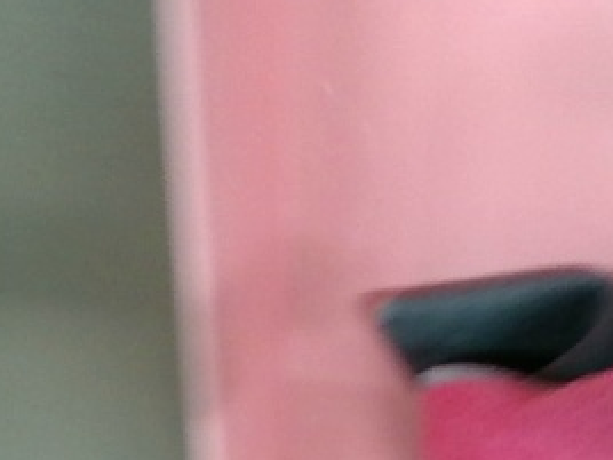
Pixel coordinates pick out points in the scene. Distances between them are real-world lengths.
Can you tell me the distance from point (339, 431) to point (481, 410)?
3.49 inches

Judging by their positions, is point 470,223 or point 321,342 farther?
point 321,342

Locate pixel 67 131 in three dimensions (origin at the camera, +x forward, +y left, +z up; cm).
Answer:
(34.5, 8.6, 3.5)

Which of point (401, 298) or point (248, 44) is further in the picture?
point (401, 298)

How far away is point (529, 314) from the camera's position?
1.089 feet

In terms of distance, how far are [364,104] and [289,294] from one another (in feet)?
0.269

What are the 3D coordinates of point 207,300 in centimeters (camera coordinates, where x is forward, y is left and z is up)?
(25.7, 2.8, -2.0)

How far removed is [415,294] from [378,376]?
41mm

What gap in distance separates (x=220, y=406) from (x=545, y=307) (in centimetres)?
13.2

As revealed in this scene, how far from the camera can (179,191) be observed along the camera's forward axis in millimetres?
347

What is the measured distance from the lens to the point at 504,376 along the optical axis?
1.019ft

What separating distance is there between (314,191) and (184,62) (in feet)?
0.381

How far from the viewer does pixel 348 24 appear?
0.315m

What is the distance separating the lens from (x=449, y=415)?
31.2cm

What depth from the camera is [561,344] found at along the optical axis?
33.4cm

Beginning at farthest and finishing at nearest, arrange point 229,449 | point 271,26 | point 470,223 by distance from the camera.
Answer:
point 470,223 → point 271,26 → point 229,449

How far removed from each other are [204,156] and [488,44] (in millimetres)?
121

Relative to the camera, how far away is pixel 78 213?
0.356 metres

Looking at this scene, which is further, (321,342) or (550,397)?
(321,342)

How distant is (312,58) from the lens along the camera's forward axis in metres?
0.321

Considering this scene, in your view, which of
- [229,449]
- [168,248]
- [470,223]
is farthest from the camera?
[168,248]

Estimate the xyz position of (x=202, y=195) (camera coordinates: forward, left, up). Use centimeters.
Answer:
(24.6, 2.7, 0.9)

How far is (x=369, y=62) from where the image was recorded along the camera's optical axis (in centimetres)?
31.9
